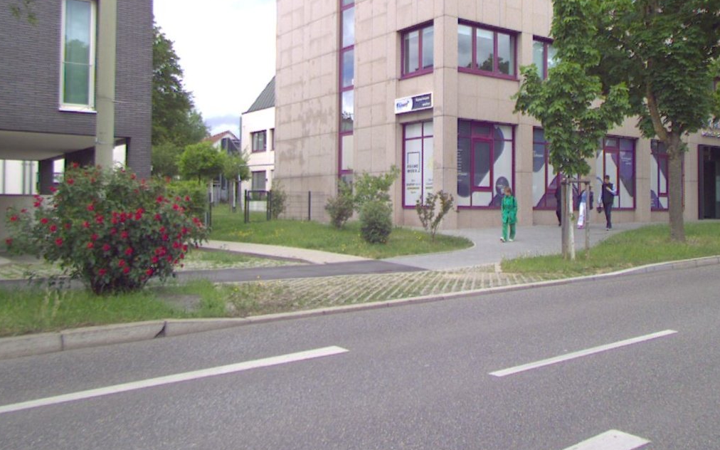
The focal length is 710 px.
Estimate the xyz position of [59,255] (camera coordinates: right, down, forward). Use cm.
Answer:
(-362, 35, 861)

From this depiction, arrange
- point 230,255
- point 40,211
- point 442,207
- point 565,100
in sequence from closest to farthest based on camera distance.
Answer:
point 40,211 → point 565,100 → point 230,255 → point 442,207

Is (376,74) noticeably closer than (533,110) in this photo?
No

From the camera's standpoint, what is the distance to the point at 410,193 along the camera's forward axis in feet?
83.4

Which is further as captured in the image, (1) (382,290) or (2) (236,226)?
(2) (236,226)

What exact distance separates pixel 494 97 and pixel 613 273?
13297 millimetres

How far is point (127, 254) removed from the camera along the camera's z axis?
8503 mm

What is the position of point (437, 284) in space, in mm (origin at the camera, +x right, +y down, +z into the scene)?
(1200, 871, 10899)

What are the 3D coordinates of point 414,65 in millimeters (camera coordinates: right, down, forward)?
(2225, -6251, 28566)

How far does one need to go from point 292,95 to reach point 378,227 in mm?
14404

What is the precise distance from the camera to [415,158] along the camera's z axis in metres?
25.2

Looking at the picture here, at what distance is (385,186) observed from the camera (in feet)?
69.5

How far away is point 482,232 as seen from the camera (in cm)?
2160

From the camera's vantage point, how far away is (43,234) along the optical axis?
8.63 m

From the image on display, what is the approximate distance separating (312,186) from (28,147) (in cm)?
1199

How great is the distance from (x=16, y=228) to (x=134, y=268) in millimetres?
1334

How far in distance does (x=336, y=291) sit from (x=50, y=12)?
35.1ft

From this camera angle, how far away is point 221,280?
37.6 ft

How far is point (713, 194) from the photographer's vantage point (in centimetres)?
3489

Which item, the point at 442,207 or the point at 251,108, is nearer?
the point at 442,207

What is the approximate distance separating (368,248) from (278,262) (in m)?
3.07

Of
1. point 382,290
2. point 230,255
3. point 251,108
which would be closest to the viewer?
point 382,290

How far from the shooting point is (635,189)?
2987 centimetres
